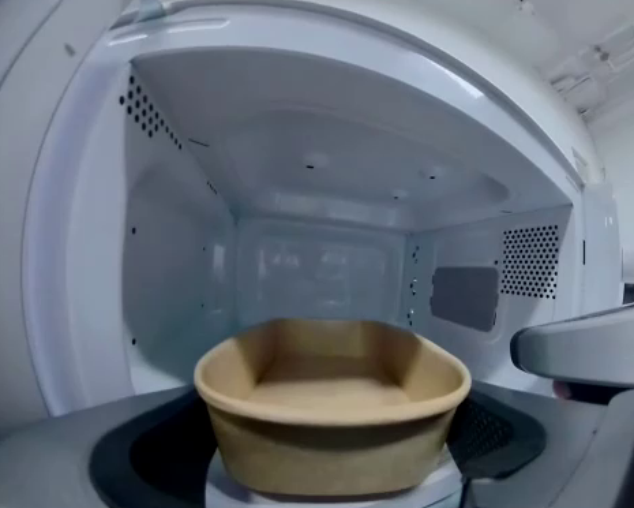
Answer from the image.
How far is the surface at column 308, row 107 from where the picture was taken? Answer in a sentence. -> Seen from the camera, the surface at column 308, row 107 lies at a depth of 9 cm.
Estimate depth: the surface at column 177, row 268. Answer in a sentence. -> The surface at column 177, row 268 has a depth from the camera of 16 cm.
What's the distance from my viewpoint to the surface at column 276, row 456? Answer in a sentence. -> Seen from the camera, the surface at column 276, row 456 lies at a depth of 6 cm.
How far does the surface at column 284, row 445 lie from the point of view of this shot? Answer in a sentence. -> Relative to the camera, the surface at column 284, row 445 sits at a depth of 6 cm.
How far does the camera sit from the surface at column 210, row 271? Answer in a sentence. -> The distance from the camera to the surface at column 210, row 271 comes out to 24 cm.
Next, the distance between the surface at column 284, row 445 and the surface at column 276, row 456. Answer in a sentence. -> Measured in 3D, the distance from the surface at column 284, row 445 to the surface at column 276, row 456 is 1 cm.
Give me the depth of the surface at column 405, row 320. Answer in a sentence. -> Relative to the camera, the surface at column 405, row 320 sits at a depth of 33 cm.
